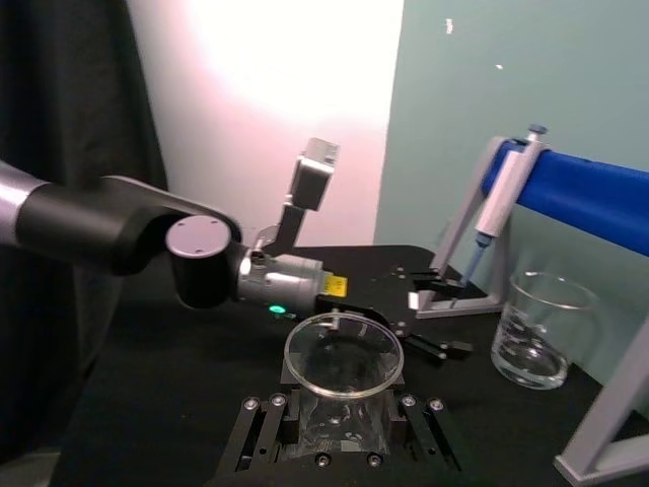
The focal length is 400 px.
### For this photo, is the brightly lit pale panel located at x=293, y=92 or point x=534, y=66 closer to the camera?
Point x=534, y=66.

### Give a pixel on the black curtain, and its distance along the optical axis in inches.
x=62, y=113, 30.1 inches

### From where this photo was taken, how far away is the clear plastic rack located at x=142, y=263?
No clear plastic rack visible.

